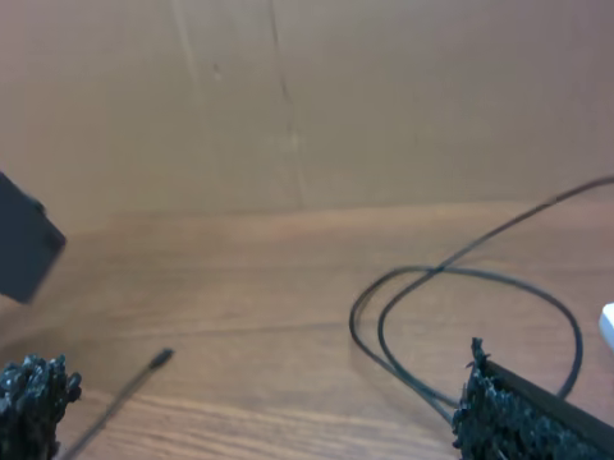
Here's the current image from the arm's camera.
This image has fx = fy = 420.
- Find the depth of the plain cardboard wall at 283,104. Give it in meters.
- 0.611 meters from the camera.
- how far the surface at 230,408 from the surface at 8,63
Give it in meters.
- Somewhere around 0.684 meters.
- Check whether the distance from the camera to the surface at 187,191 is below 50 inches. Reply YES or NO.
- YES.
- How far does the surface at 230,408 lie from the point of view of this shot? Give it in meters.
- I'd say 0.368 meters.
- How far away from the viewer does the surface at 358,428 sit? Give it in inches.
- I'd estimate 13.3 inches.
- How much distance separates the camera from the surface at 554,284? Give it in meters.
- 0.459 meters from the camera.
